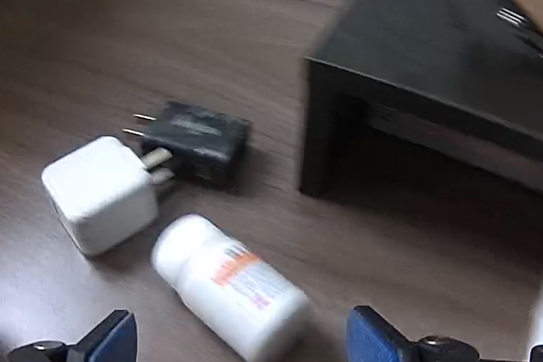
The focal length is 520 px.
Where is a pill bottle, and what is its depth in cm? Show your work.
Pixel: (230, 291)
Opposite edges: (166, 227), (292, 343)
Span in the image = √((292 - 166)² + (343 - 227)²) = 171 px
Real span ≈ 6.4 cm
Depth = focal length · real span / span in the image = 520 · 6.4 / 171 = 19.5 cm
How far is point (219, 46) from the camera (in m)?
0.330
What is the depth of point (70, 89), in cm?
30.5
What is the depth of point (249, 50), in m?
0.327
